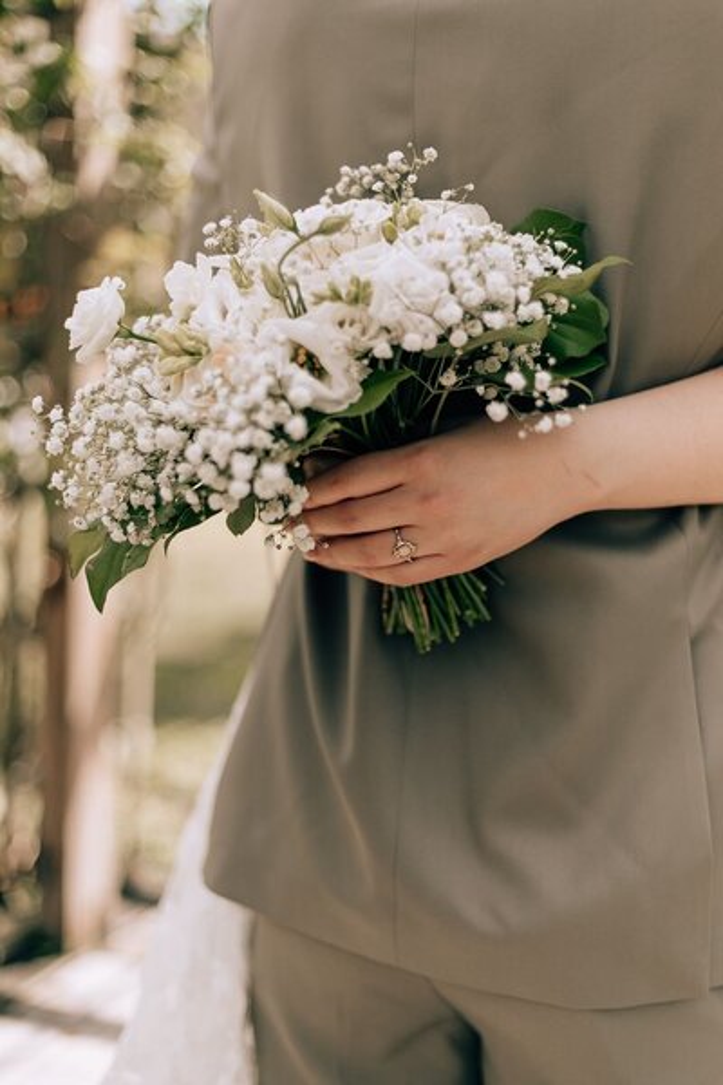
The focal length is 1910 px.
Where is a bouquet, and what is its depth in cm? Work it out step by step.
Pixel: (322, 366)
Endpoints: (51, 480), (615, 257)
Span in pixels = √((615 - 51)² + (480 - 257)²) = 606 px
Real span ≈ 33.0 cm
Distance = focal length · real span / span in pixels = 1910 · 33.0 / 606 = 104.0 cm
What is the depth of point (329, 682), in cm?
125.2
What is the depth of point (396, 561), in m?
1.122
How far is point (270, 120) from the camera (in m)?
1.251
